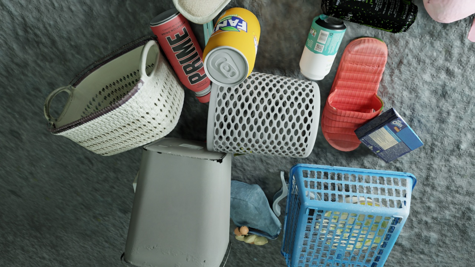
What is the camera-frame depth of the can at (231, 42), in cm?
55.0
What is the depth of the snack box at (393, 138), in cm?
66.4
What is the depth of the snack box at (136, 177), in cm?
77.4
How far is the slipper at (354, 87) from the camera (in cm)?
64.1
